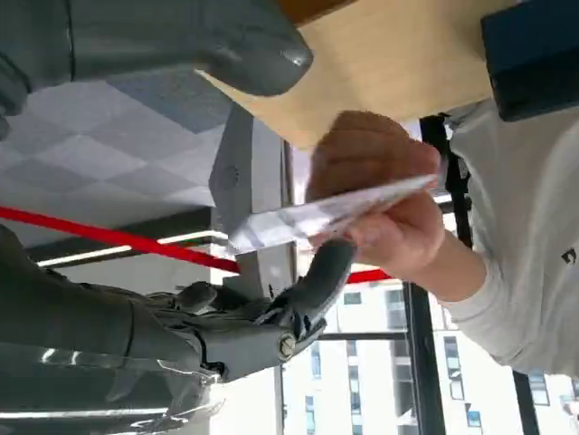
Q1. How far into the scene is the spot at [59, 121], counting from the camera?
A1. About 1.93m

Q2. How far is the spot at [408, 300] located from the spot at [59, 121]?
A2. About 2.72m

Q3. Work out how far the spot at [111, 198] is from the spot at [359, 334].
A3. About 2.36m

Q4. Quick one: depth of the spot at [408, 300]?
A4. About 3.18m

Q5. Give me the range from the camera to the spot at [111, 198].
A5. About 3.06m

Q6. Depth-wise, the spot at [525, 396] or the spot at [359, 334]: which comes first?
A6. The spot at [525, 396]

